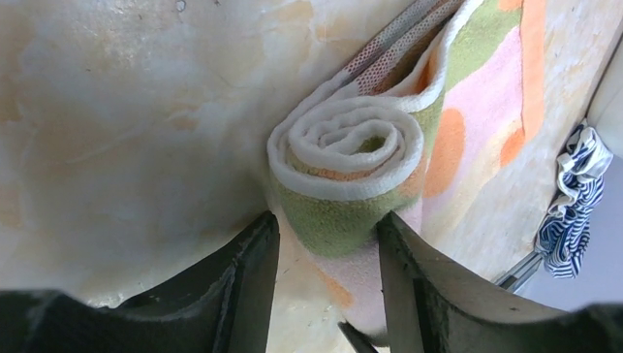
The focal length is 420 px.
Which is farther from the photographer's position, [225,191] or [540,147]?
[540,147]

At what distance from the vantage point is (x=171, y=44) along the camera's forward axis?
0.321 ft

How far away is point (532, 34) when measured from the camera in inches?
7.85

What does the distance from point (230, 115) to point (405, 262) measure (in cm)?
6.2

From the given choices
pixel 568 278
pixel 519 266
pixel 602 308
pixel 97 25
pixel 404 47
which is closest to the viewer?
pixel 602 308

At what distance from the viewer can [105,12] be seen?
85mm

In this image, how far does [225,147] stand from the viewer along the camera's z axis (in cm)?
12.3

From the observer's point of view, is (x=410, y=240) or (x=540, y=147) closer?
(x=410, y=240)

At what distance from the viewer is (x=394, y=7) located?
0.490 feet

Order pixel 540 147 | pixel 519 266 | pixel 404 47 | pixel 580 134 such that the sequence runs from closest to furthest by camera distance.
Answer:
pixel 404 47 < pixel 540 147 < pixel 580 134 < pixel 519 266

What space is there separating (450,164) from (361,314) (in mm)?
83

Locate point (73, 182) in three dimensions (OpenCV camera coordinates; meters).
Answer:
(-0.054, 0.001, 0.096)

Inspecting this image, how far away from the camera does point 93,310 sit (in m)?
0.040

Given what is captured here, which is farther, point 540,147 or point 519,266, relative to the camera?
point 519,266

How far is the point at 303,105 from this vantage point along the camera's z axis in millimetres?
137

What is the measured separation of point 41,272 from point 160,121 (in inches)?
1.75

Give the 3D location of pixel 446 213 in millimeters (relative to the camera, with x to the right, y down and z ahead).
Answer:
(74, 21, 229)

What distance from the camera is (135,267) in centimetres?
11.9

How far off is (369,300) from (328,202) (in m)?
0.061

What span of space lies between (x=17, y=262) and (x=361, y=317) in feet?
0.413

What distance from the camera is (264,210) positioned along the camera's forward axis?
0.148 metres

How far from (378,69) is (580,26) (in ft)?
0.947

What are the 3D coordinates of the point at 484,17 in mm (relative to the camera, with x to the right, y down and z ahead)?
(69, -63, 162)
